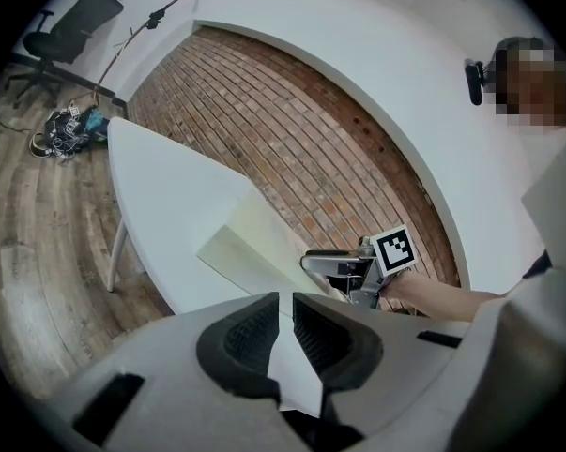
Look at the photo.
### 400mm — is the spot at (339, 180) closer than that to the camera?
No.

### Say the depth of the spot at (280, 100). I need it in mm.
623mm.

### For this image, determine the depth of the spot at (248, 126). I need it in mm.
667mm.

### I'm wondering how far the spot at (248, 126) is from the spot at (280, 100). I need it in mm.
229mm.

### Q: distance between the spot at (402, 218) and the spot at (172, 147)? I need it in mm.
913mm.

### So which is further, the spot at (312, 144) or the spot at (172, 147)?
The spot at (312, 144).

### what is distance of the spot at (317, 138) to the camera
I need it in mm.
616mm.

